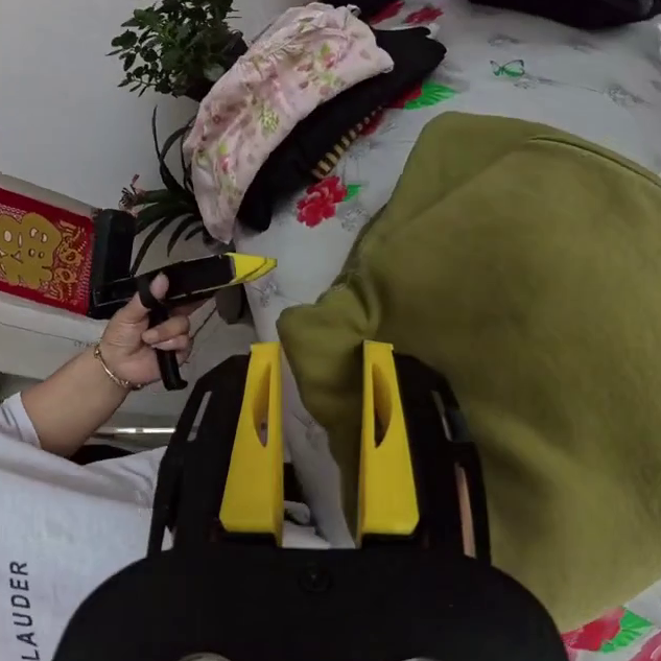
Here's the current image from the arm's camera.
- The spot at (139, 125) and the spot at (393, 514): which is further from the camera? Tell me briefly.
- That's the spot at (139, 125).
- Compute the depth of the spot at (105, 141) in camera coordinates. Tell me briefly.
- Roughly 89.8 cm from the viewpoint.
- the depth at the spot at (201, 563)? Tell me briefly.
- 4.1 cm.
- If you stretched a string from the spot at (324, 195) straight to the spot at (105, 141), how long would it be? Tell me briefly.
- Roughly 125.5 cm.
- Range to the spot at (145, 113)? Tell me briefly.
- About 87.3 cm.
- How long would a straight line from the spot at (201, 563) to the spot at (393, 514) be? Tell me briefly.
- Approximately 4.3 cm.
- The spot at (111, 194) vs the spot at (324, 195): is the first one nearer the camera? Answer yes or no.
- no
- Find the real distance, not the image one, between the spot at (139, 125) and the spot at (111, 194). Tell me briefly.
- My estimate is 39.3 cm.
